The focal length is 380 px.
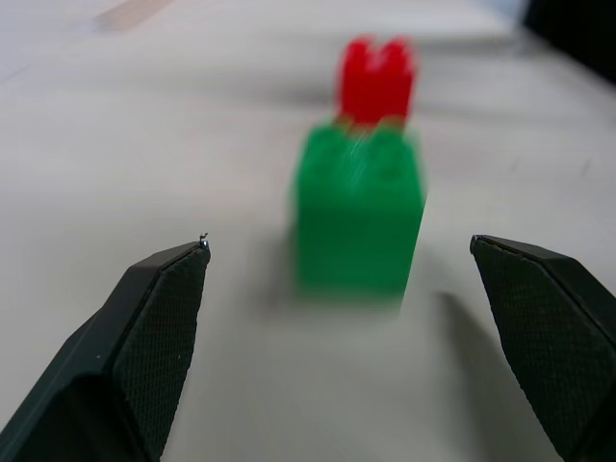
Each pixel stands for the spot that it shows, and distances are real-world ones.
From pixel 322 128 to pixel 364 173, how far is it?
0.080 ft

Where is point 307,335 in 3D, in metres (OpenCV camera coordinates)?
(0.000, 0.027, 0.098)

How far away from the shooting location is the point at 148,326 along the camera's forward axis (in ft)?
0.213

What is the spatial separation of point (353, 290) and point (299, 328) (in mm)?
19

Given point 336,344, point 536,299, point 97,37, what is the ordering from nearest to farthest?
point 536,299
point 336,344
point 97,37

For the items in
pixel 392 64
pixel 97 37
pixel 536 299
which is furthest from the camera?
pixel 97 37

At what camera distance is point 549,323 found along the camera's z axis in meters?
0.070

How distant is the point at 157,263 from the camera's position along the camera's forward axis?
7.8 centimetres

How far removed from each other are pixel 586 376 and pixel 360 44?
0.485 ft

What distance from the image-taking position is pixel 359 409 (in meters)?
0.084

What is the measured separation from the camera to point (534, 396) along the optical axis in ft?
0.241

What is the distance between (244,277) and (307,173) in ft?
0.124

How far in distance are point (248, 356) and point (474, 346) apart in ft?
0.187

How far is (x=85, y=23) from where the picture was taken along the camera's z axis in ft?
1.094

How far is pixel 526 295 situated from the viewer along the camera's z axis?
0.253ft

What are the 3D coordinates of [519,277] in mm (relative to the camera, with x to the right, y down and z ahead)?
(45, 10, 80)

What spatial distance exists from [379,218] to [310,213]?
0.017 metres

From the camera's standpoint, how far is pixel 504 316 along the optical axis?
0.086 meters

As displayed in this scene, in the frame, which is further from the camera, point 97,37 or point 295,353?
point 97,37

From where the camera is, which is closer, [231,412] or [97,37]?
[231,412]

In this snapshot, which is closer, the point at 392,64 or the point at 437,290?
the point at 437,290

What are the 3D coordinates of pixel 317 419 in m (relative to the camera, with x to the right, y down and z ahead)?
(0.002, 0.041, 0.082)

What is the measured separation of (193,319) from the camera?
9.0 centimetres
